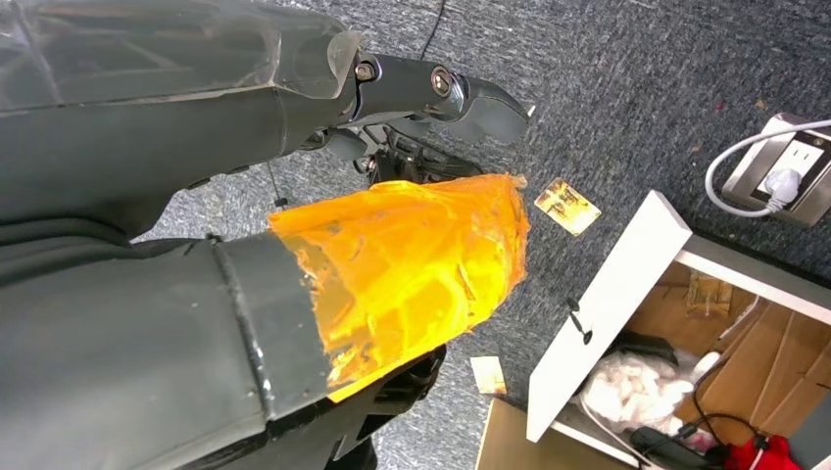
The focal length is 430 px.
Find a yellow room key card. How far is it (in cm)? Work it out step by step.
Location: (561, 201)
Opposite edges: (545, 189), (588, 225)
Apparent span = √((588 − 545)² + (225 − 189)²) = 56 px
Physical span ≈ 8.6 cm
Distance from the camera = focal length × physical span / apparent span = 430 × 8.6 / 56 = 66.0 cm
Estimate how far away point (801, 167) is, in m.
0.521
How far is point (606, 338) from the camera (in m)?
0.556
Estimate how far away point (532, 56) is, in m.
0.583
